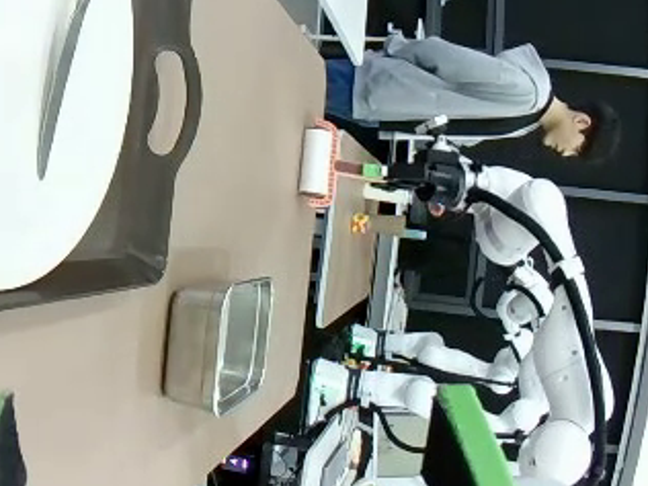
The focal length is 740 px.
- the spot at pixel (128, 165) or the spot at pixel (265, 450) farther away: spot at pixel (265, 450)
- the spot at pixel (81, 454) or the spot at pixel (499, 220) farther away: spot at pixel (499, 220)
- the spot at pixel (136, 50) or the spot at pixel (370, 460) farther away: spot at pixel (370, 460)
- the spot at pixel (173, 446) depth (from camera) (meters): 0.714
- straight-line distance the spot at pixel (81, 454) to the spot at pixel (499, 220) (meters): 0.886
